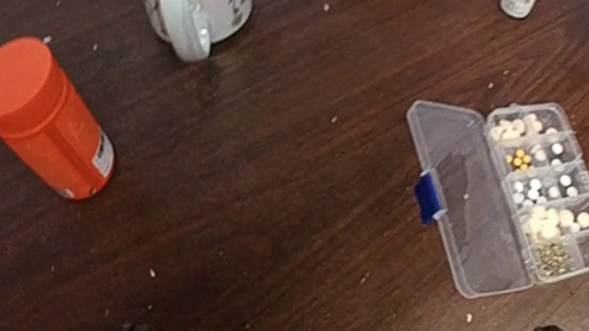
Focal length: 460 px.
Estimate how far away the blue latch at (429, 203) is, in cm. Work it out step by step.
True size ≈ 2.9 cm
Edges: (422, 173), (433, 221)
Apparent size = √((433 - 422)² + (221 - 173)²) = 49 px
Distance from the camera = focal length · true size / apparent size = 460 · 2.9 / 49 = 27.2 cm
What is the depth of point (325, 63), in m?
0.35
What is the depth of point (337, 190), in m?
0.29
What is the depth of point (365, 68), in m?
0.35
